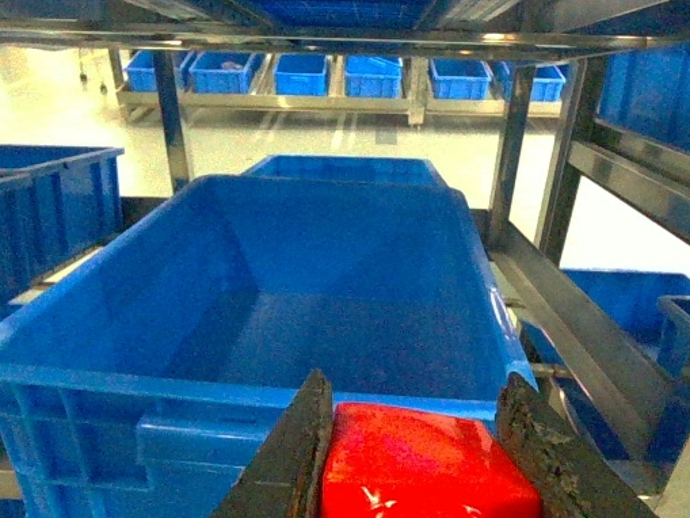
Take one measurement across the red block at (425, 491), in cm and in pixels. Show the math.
Real size ≈ 3.0 cm
Opposite edges: (321, 491), (536, 491)
Apparent size = 536 - 321 = 215 px
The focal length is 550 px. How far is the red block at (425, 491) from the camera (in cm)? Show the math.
Depth = focal length * real size / apparent size = 550 * 3.0 / 215 = 7.7 cm
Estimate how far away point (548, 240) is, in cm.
111.0
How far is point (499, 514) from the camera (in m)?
0.073
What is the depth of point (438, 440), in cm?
8.6
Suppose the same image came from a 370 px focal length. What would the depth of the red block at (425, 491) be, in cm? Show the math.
Depth = focal length * real size / apparent size = 370 * 3.0 / 215 = 5.2 cm
